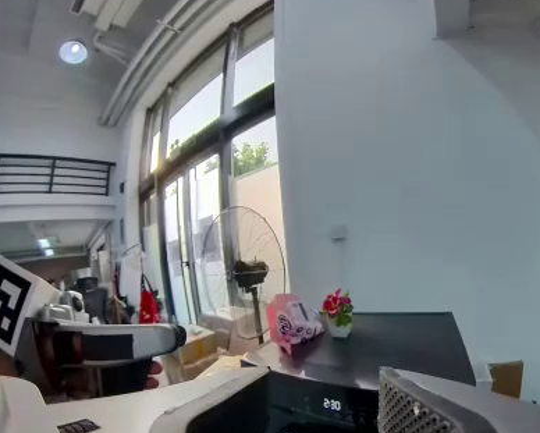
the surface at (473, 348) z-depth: 58.2 centimeters
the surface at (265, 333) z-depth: 120.3 centimeters
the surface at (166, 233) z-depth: 328.5 centimeters
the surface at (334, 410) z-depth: 29.8 centimeters
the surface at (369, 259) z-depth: 102.3 centimeters
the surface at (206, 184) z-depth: 265.4 centimeters
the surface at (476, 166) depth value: 72.8 centimeters
